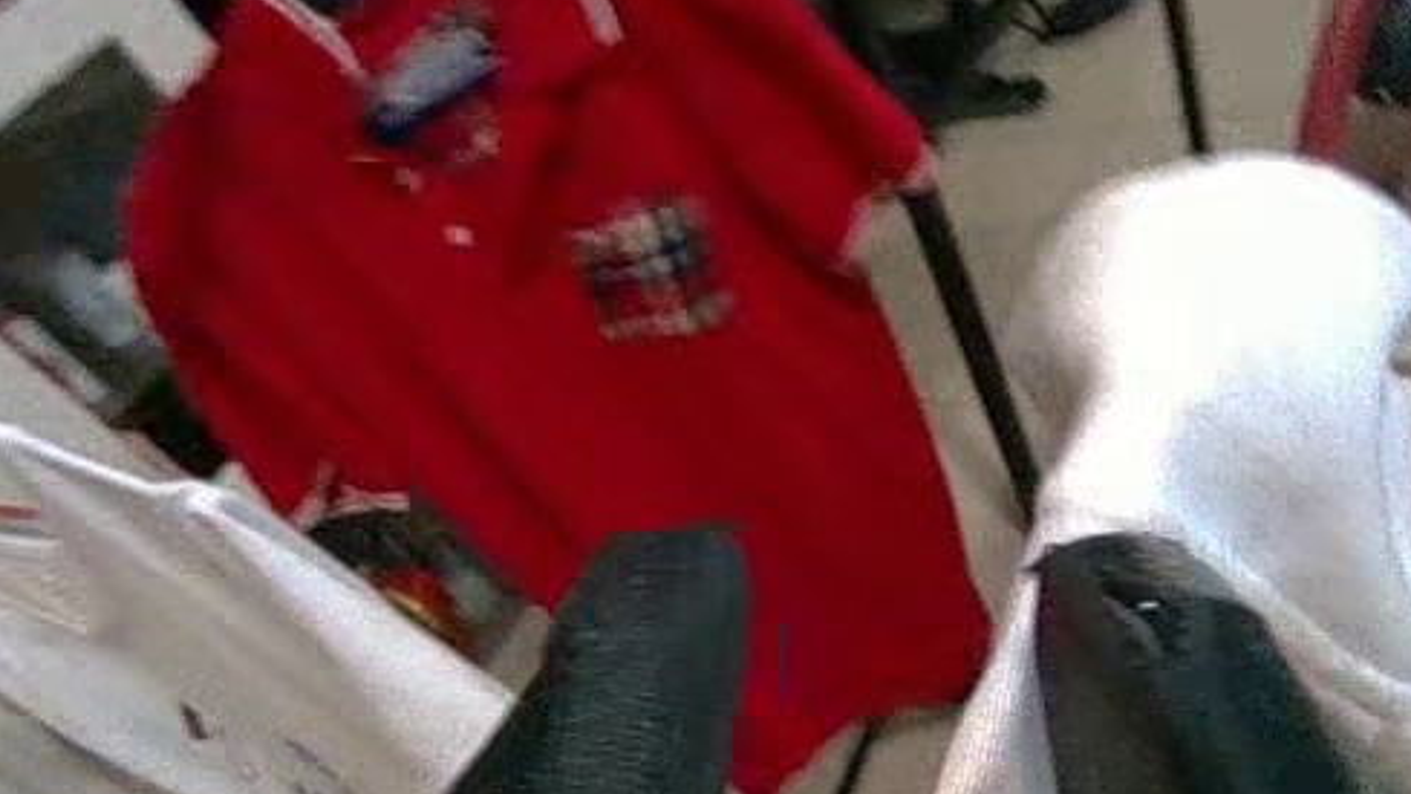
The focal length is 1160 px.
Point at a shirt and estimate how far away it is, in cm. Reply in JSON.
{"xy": [578, 319], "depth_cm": 70.9}
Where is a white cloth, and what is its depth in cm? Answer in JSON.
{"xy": [122, 714], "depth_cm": 55.3}
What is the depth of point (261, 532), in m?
0.382
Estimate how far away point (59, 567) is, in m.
0.504
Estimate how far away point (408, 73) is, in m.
0.613
